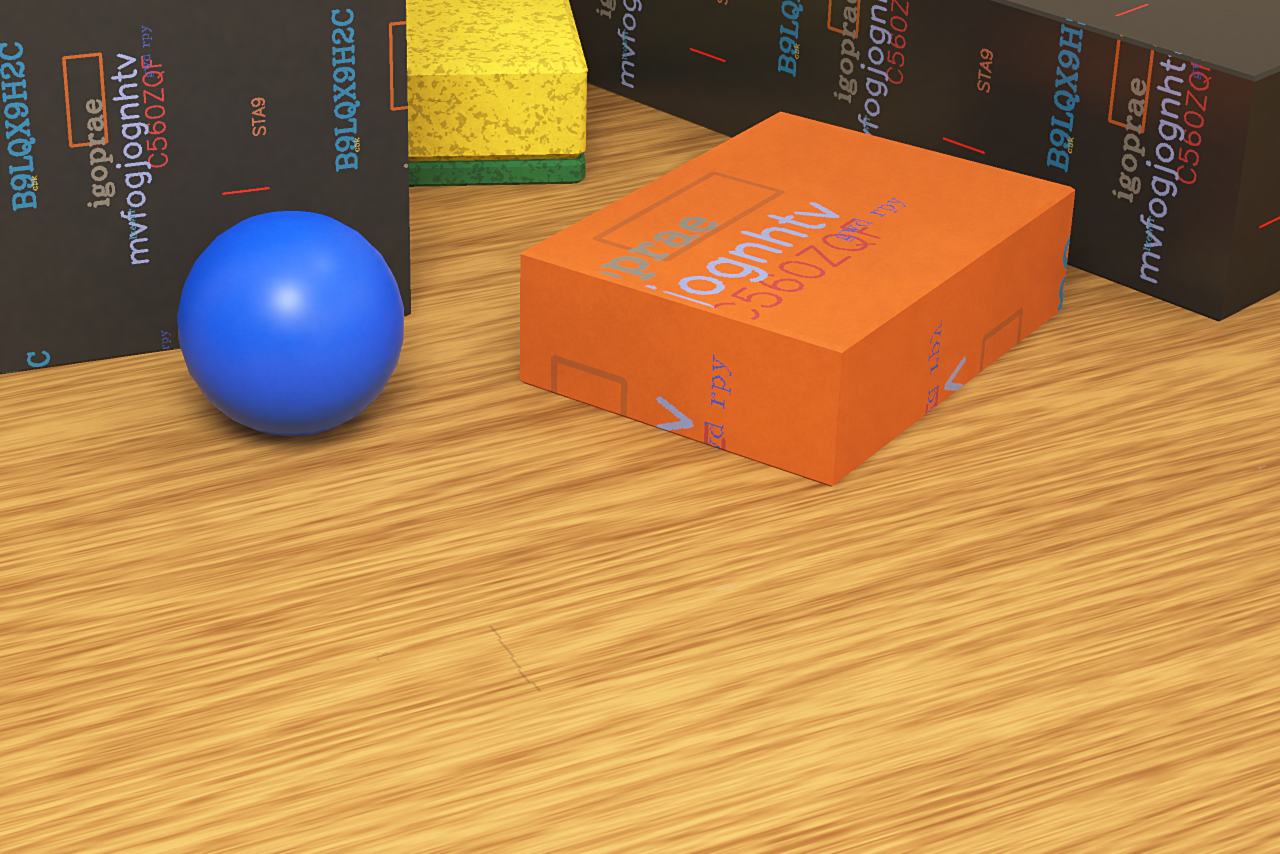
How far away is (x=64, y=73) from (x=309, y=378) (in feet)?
0.259

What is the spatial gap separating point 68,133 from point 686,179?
0.127 meters

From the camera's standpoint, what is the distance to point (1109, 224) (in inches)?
22.51

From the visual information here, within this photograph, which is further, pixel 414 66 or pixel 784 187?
pixel 414 66

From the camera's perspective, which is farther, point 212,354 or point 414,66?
point 414,66

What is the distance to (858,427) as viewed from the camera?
49.2cm

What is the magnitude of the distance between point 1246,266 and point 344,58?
0.644 feet

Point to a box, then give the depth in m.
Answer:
(795, 292), 0.497 m

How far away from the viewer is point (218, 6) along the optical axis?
50.5cm

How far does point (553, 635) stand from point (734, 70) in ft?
0.768

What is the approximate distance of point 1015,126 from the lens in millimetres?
582

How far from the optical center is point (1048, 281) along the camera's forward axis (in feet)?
1.806

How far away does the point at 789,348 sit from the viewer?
483 mm

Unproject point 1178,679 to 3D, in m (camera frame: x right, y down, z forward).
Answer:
(0.090, 0.042, 0.435)

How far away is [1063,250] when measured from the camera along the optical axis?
553mm

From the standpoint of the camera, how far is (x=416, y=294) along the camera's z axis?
56.2 cm

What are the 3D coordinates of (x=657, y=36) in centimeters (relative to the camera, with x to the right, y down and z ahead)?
(0.4, -9.8, 65.4)

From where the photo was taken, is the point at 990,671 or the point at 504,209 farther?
the point at 504,209
